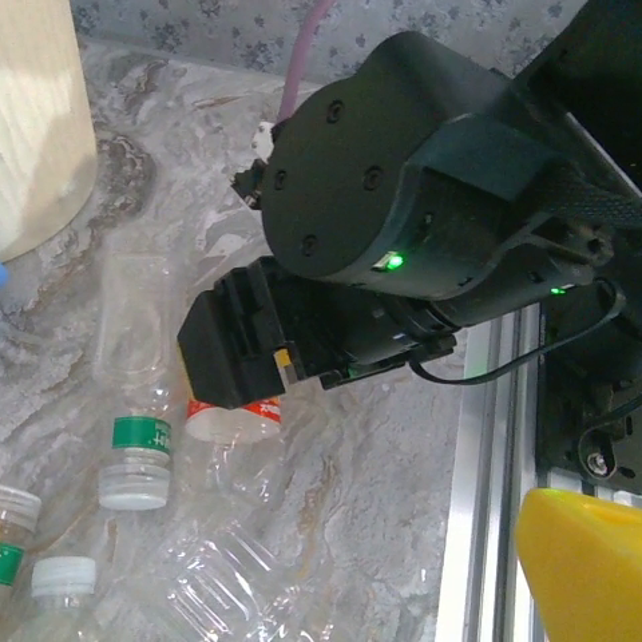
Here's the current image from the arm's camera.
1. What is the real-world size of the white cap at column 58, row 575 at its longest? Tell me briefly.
Roughly 3.1 cm.
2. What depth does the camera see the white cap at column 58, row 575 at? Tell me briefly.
26.7 cm.
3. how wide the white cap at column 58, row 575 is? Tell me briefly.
1.8 cm wide.
